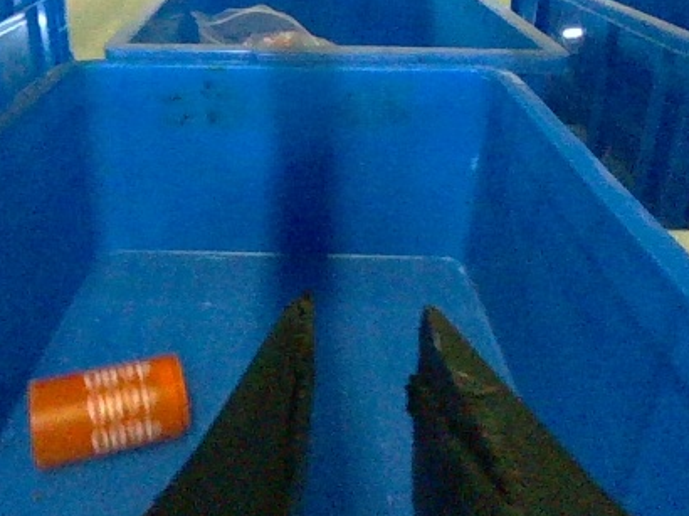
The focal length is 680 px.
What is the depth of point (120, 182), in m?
0.518
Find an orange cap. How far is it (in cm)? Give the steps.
Pixel: (126, 405)
Edges: (31, 426), (188, 395)
Size in pixels = √((188 − 31)² + (426 − 395)²) = 160 px
True size ≈ 8.2 cm
Depth = focal length × true size / size in pixels = 680 × 8.2 / 160 = 34.8 cm
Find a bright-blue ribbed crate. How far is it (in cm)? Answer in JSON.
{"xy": [654, 36], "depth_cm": 56.5}
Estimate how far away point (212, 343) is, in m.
0.453
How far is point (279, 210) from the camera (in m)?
0.530
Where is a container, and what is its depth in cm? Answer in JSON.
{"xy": [147, 209], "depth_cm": 52.8}
